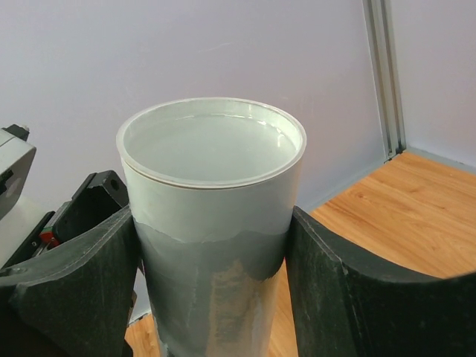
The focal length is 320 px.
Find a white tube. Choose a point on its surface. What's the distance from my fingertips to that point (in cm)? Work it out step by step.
Where the fingertips would meet: pixel (197, 215), depth ≈ 14.9 cm
White tube: pixel (212, 149), depth ≈ 13.6 cm
Forward = object depth − fingertip depth = 13.6 − 14.9 = -1.3 cm
Right of the fingertips ≈ 0.7 cm
Down from the fingertips ≈ -3.0 cm
Total distance = √(forward² + right² + down²) = √((-1.3)² + 0.7² + (-3.0)²) = 3.3 cm
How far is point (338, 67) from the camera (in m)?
0.596
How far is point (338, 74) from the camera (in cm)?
60.0
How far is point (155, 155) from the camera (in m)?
0.129
